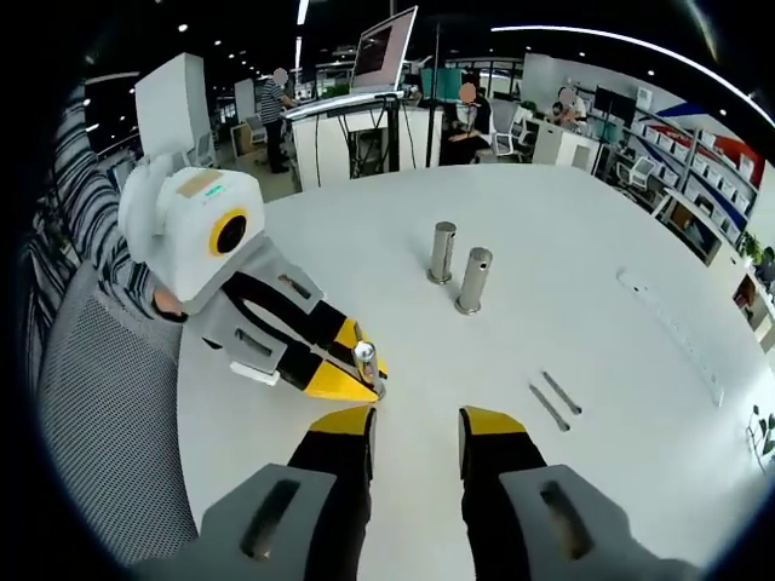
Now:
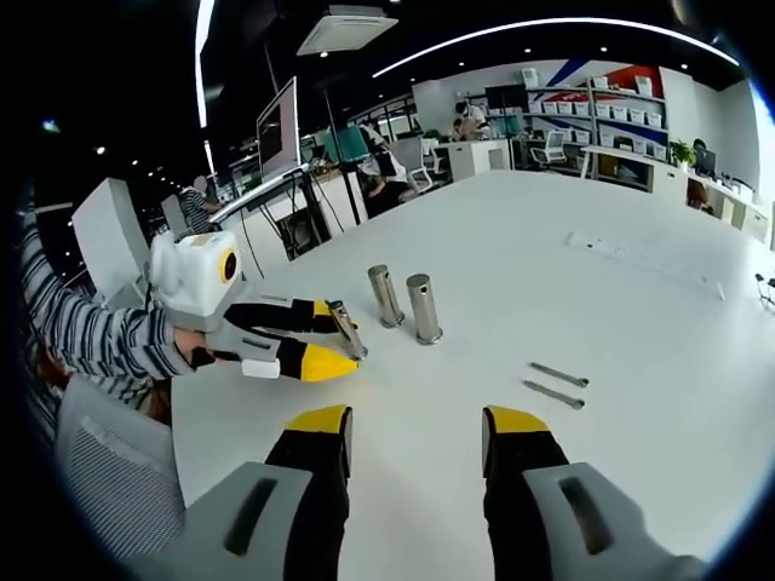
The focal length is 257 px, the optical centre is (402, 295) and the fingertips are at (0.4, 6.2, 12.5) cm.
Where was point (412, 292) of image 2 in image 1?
[471, 263]
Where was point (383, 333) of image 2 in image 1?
[425, 285]
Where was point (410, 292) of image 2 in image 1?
[469, 262]
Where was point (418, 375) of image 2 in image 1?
[445, 339]
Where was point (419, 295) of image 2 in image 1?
[476, 269]
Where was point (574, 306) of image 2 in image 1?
[599, 338]
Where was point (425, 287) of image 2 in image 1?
[485, 264]
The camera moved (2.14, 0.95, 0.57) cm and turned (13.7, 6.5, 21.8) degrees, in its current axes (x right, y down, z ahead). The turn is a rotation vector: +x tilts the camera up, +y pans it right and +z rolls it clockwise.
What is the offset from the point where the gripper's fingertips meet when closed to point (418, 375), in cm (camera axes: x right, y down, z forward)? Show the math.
Match in image 1: (445, 339)
Lens distortion: small
Without the rotation = (445, 339) rotated by (-13.7, -6.5, -21.8) degrees = (444, 388)
Parallax in x = 444 - 418 = 26 px
Pixels from centre = 444 - 402 = 42 px
Depth = (focal length × move right - pixels from centre × move ahead) / parallax = (257 × 2.14 - 42 × 0.57) / 26 = (549.98 - 23.94) / 26 = 526.04 / 26 = 20.2 cm
Right of the camera ≈ 1.3 cm
Down from the camera ≈ 6.6 cm
Offset = (right, down, depth) - fingertips = (1.3, 6.6, 20.2) - (0.4, 6.2, 12.5) = (0.9, 0.4, 7.7) cm
Is that point where the fingertips would close? no
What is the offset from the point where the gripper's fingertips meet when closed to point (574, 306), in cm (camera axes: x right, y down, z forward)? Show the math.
Match in image 1: (599, 338)
Lens distortion: too large to triangulate
Depth ≈ 22.5 cm
Right of the camera ≈ 18.0 cm
Down from the camera ≈ 1.2 cm
Offset = (right, down, depth) - fingertips = (18.0, 1.2, 22.5) - (0.4, 6.2, 12.5) = (17.6, -5.0, 10.0) cm
Is that point where the fingertips would close? no
